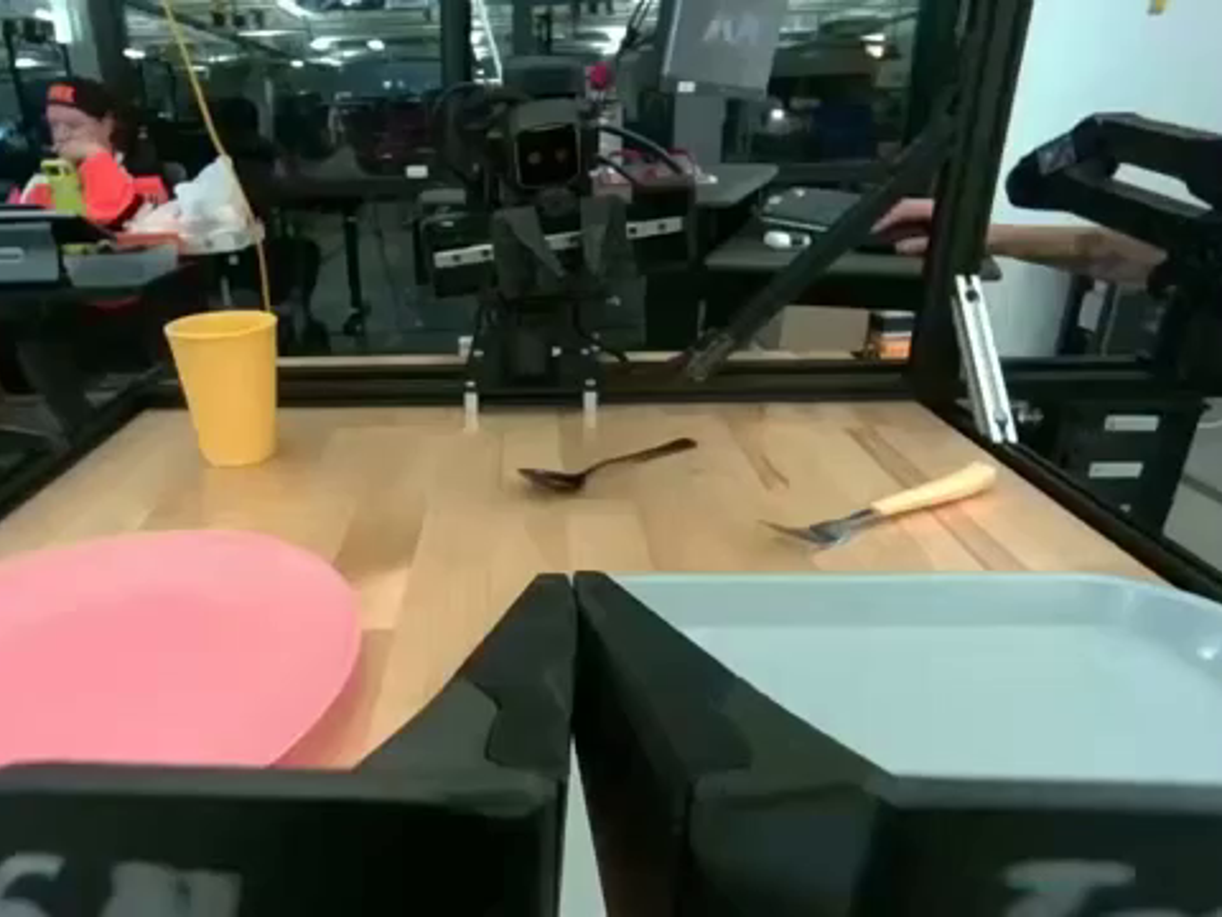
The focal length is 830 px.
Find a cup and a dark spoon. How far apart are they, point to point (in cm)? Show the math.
Cup: at (220, 342), depth: about 60.3 cm
Dark spoon: at (566, 482), depth: about 58.7 cm
Difference across the image: about 27.2 cm
Depth difference = 60.3 - 58.7 = 1.6 cm
Total distance = sqrt(difference across the image^2 + depth difference^2) = sqrt(27.2^2 + 1.6^2) = 27.2 cm
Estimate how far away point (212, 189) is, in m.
2.33
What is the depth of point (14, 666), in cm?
39.5
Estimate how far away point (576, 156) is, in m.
0.54
